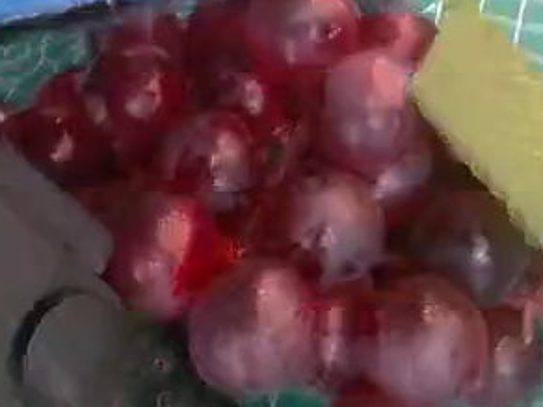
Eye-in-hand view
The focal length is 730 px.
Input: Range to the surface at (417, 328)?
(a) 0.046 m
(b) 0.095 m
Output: (b) 0.095 m
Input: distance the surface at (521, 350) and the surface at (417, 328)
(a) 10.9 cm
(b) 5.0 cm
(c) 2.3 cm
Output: (c) 2.3 cm
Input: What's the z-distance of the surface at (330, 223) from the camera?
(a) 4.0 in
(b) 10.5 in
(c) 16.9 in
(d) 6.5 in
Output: (a) 4.0 in
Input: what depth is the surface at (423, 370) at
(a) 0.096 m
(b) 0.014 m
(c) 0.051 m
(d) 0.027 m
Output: (a) 0.096 m
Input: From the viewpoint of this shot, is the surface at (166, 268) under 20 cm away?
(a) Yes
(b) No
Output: (a) Yes
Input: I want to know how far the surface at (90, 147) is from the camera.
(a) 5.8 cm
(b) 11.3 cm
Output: (b) 11.3 cm
